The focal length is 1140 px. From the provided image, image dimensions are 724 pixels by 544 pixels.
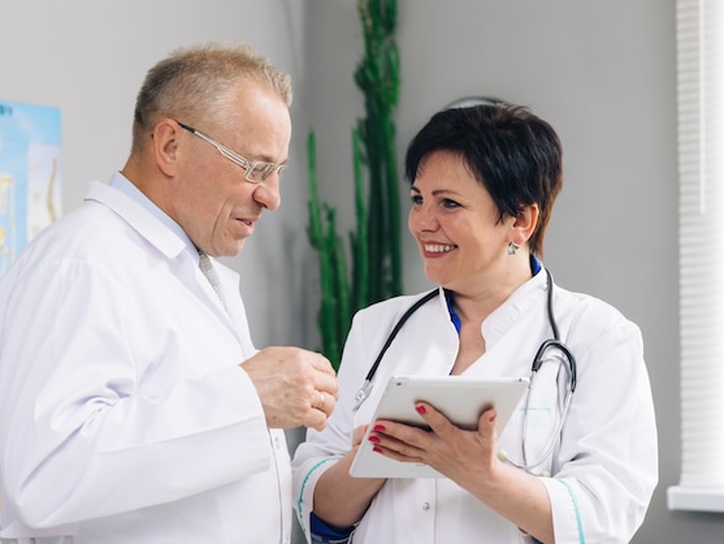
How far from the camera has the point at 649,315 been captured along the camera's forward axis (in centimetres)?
324

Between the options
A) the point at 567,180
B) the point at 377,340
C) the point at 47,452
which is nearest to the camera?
the point at 47,452

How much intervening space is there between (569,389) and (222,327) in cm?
59

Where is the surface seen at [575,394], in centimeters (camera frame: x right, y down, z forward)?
(36, 21, 190)

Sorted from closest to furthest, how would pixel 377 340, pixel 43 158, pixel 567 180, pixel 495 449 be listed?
1. pixel 495 449
2. pixel 377 340
3. pixel 43 158
4. pixel 567 180

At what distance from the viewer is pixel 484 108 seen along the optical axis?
6.78ft

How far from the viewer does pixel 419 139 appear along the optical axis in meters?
2.11

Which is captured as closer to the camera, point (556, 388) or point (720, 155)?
point (556, 388)

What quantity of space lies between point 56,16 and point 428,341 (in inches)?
58.4

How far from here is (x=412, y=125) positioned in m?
3.75

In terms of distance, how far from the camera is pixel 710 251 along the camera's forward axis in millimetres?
3111

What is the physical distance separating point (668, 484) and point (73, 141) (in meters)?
1.88

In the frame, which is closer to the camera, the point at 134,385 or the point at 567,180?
the point at 134,385

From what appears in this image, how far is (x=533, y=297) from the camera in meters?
2.05

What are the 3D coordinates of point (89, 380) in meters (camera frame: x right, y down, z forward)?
(-0.34, 0.14, 1.42)

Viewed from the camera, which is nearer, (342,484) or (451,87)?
(342,484)

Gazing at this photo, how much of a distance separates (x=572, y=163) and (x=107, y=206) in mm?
2013

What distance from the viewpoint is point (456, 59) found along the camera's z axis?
367 cm

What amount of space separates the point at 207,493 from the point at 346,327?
2.11 metres

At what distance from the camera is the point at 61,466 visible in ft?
4.53

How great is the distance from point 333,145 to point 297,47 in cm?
36

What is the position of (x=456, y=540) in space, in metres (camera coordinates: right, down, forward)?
(0.16, 0.44, 1.88)

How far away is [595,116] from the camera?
3.37 meters
